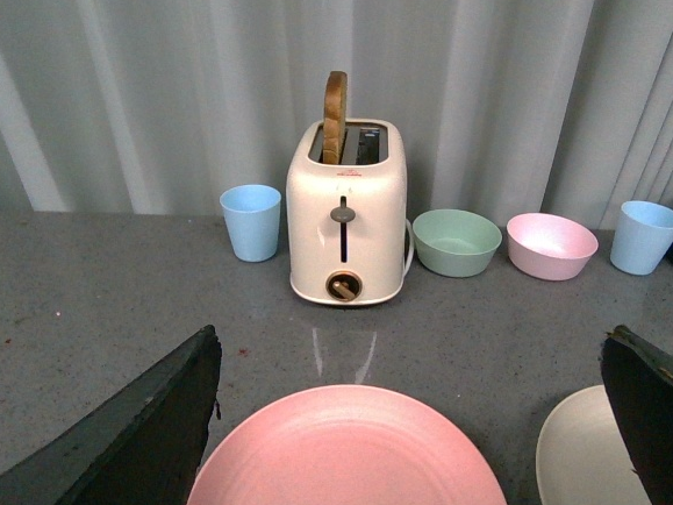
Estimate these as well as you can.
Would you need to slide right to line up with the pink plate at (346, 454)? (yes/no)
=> no
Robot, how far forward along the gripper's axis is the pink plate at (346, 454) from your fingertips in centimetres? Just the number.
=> 17.1
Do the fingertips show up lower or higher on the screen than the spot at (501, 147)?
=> lower
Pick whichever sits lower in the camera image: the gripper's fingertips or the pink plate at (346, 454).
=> the pink plate at (346, 454)
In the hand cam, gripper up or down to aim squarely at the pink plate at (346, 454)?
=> down
